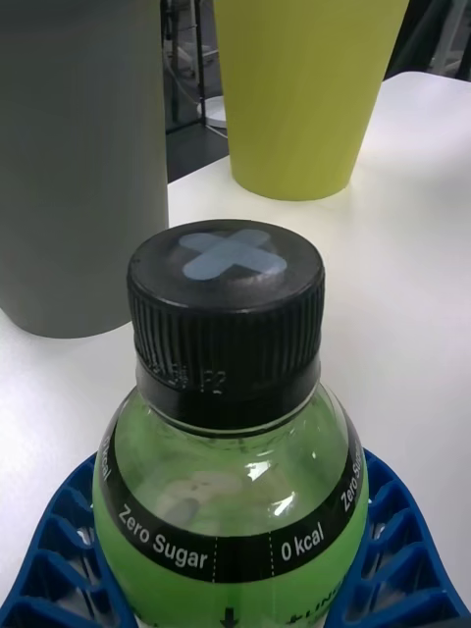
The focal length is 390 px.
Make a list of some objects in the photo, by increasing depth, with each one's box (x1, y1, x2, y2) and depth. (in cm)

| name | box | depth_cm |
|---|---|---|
| gray cup | [0, 0, 167, 338] | 22.6 |
| yellow cup | [215, 0, 408, 200] | 35.5 |

